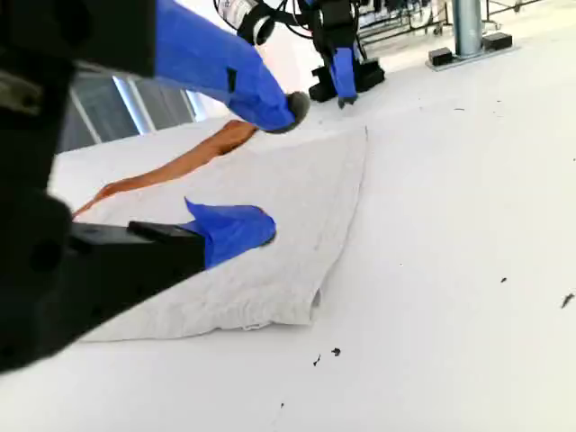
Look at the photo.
What's the depth of the surface at (159, 256) in this frame? Round it. Don't use digits.
Four inches.
Distance of the surface at (175, 258) from the lens? Round it. Don't use digits.
Four inches.
How far does the surface at (137, 259) sit from the surface at (11, 280)? Round it. Don't use digits.
One inch.
Between the surface at (346, 82) and the surface at (137, 259), which is nearer the lens?
The surface at (137, 259).
distance the surface at (159, 256) and the surface at (346, 82)
Round it. Don't use digits.
Twenty-one inches.
